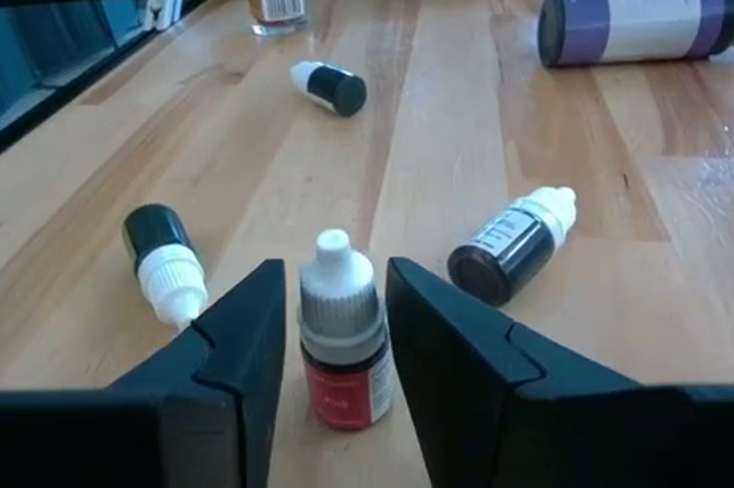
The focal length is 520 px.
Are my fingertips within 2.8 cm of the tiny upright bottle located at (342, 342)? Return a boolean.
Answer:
true
